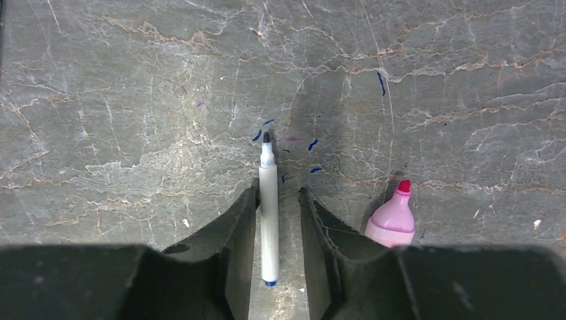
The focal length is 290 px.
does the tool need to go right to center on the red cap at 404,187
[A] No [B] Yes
[B] Yes
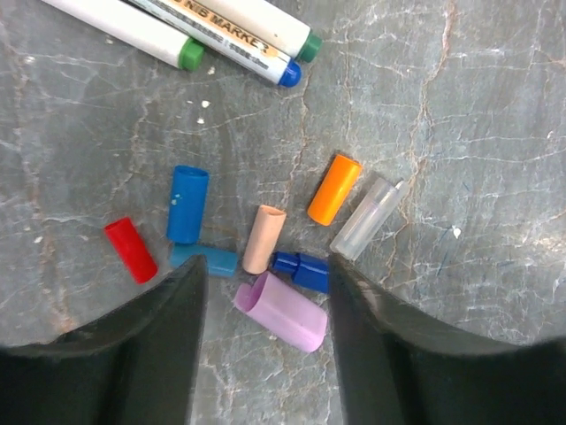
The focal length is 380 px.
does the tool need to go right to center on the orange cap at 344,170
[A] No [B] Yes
[B] Yes
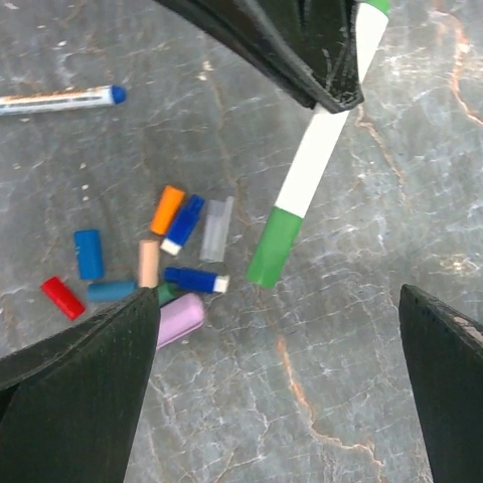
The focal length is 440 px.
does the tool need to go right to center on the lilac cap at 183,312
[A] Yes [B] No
[B] No
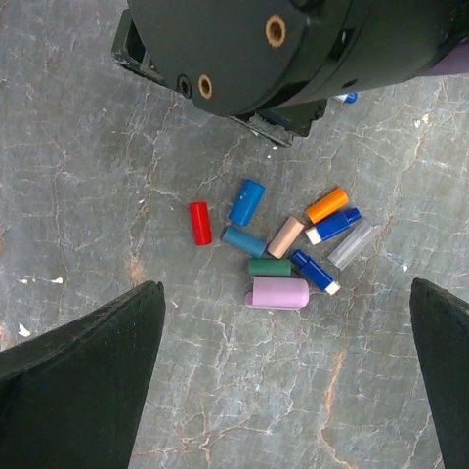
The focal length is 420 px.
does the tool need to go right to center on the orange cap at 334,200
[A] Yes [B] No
[A] Yes
